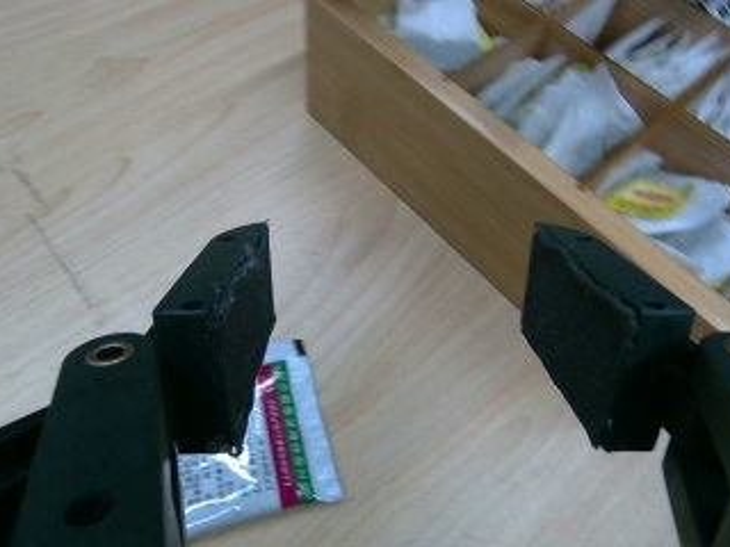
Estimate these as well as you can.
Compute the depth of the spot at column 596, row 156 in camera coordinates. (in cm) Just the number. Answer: 21.5
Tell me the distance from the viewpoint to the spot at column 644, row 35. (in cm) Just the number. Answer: 24.9
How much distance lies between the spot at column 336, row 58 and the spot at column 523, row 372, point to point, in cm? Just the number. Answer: 17.0
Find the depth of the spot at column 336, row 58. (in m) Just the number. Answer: 0.233
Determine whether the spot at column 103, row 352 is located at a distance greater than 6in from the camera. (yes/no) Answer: No
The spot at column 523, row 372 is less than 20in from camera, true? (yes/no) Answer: Yes
